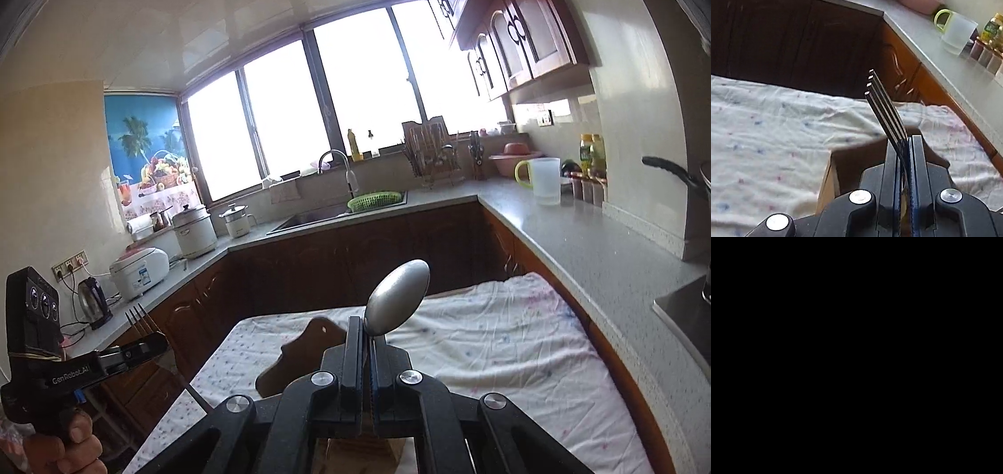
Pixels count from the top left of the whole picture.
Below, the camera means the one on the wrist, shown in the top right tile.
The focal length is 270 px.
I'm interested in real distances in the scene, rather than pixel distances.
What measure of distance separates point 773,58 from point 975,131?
1.078 m

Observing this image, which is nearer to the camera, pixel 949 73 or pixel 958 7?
pixel 949 73

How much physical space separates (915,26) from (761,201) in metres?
1.191

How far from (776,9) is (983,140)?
109.0cm

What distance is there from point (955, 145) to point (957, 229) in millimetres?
600

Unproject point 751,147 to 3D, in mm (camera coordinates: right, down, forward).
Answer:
(-184, 55, 452)

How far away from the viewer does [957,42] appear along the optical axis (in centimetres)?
122.6

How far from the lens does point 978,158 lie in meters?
0.620

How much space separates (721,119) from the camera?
1.550 ft

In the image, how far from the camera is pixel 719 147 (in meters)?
0.422

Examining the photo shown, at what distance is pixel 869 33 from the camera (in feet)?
4.682

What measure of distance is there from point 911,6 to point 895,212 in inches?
73.37

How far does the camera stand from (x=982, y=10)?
59.15 inches

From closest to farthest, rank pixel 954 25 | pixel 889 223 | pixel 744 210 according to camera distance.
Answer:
pixel 889 223 < pixel 744 210 < pixel 954 25

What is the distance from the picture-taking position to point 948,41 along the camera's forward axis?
1.243 meters

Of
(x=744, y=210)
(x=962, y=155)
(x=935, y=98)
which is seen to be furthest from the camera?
(x=935, y=98)

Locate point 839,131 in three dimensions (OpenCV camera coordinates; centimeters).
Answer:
(-3.6, 2.8, 56.4)

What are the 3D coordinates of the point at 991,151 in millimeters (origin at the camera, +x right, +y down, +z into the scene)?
(322, 90, 611)

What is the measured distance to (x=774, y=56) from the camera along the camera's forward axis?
136.3cm

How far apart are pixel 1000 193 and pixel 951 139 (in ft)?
0.611

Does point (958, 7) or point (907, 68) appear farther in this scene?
point (958, 7)

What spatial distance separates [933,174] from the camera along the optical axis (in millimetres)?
94

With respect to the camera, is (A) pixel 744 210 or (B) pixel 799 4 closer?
(A) pixel 744 210
